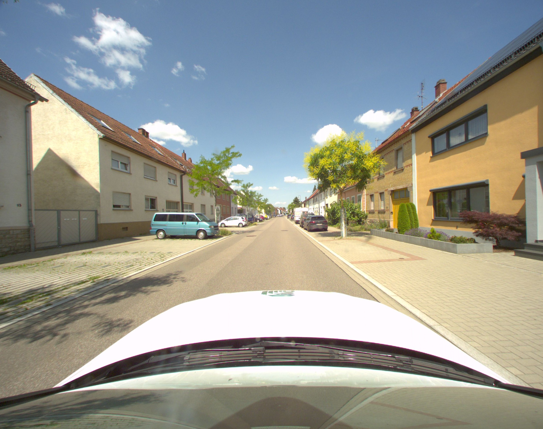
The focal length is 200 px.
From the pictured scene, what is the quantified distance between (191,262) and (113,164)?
13.2 m

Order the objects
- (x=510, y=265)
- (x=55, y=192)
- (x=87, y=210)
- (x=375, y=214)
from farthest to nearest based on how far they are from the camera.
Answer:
(x=375, y=214), (x=55, y=192), (x=87, y=210), (x=510, y=265)

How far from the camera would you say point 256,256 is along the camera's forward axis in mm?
7567

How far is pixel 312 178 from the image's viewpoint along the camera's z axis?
38.4 feet

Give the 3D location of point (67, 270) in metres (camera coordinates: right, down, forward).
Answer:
(-6.03, 1.63, 5.89)

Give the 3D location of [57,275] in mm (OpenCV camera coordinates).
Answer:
(-5786, 1619, 5395)

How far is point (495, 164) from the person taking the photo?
8.12 m

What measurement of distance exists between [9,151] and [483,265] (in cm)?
1802

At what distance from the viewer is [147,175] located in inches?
726

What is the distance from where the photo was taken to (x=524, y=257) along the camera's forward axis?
226 inches

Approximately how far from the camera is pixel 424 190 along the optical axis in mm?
12247

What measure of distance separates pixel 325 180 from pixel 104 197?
48.3ft

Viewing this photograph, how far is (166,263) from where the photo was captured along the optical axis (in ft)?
21.8

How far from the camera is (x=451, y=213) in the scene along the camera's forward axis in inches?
409

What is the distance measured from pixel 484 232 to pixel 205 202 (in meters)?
31.5

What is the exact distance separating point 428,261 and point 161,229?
1486 centimetres

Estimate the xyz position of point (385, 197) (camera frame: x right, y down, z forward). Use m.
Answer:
(9.27, -1.28, 17.04)

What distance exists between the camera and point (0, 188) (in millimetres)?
8582

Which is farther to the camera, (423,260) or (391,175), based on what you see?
(391,175)

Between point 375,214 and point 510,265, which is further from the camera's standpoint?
point 375,214

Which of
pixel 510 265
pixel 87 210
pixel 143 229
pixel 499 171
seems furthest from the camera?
pixel 143 229

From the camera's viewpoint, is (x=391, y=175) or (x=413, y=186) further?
(x=391, y=175)

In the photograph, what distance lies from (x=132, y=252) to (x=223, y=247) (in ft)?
12.5
